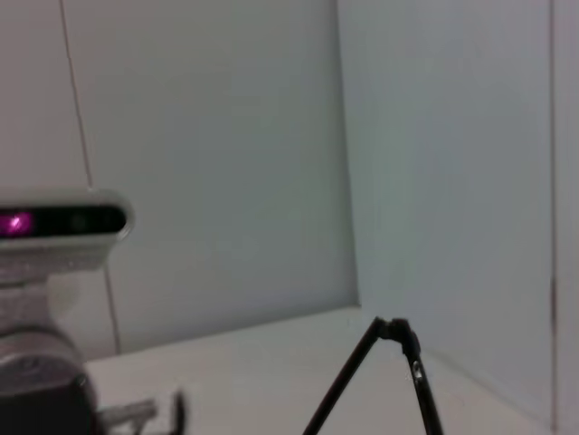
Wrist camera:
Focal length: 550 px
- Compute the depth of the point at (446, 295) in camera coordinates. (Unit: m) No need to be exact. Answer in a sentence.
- From the viewpoint of this photo, the point at (446, 295) is 0.65 m away.
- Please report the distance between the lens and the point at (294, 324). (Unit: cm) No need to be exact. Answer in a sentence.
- The point at (294, 324) is at a depth of 83 cm.
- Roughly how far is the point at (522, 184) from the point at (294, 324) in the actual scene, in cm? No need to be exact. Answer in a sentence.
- The direct distance between the point at (522, 184) and the point at (294, 324) works out to 44 cm.
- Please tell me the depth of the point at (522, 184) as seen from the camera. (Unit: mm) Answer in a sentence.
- The point at (522, 184) is at a depth of 500 mm.
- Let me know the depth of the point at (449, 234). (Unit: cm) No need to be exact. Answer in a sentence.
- Along the camera's viewing axis, the point at (449, 234) is 62 cm out.
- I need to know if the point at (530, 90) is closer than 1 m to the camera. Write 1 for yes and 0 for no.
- 1
